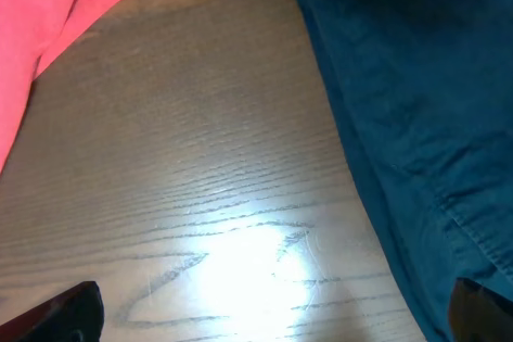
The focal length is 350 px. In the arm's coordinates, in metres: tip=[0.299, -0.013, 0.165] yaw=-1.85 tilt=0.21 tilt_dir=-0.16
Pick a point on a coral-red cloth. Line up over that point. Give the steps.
Coral-red cloth: at (4, 27)
Going straight down, the gripper lands at: (279, 173)
Offset right in the image ≈ -0.197 m
Offset up in the image ≈ 0.105 m
Image right, in the arm's axes = (cos(yaw), sin(yaw)) = (cos(-1.85), sin(-1.85)) = (-0.276, -0.961)
Image up, in the arm's axes = (-sin(yaw), cos(yaw)) = (0.961, -0.276)
Move = offset right * image right + offset up * image up = -0.197 * (-0.276, -0.961) + 0.105 * (0.961, -0.276) = (0.155, 0.160) m
Goal = tip + move = (0.299, -0.013) + (0.155, 0.160) = (0.454, 0.147) m
Distance to move = sqrt(0.155^2 + 0.160^2) = 0.223 m
Lined up to begin with (within 0.02 m)? 0.223 >= 0.02, so no
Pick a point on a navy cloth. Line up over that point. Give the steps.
Navy cloth: at (472, 71)
Going straight down, the gripper lands at: (279, 173)
Offset right in the image ≈ 0.124 m
Offset up in the image ≈ 0.073 m
Image right, in the arm's axes = (cos(yaw), sin(yaw)) = (cos(-1.85), sin(-1.85)) = (-0.276, -0.961)
Image up, in the arm's axes = (-sin(yaw), cos(yaw)) = (0.961, -0.276)
Move = offset right * image right + offset up * image up = 0.124 * (-0.276, -0.961) + 0.073 * (0.961, -0.276) = (0.036, -0.139) m
Goal = tip + move = (0.299, -0.013) + (0.036, -0.139) = (0.335, -0.152) m
Distance to move = sqrt(0.036^2 + (-0.139)^2) = 0.144 m
Lined up to begin with (within 0.02 m)? 0.144 >= 0.02, so no
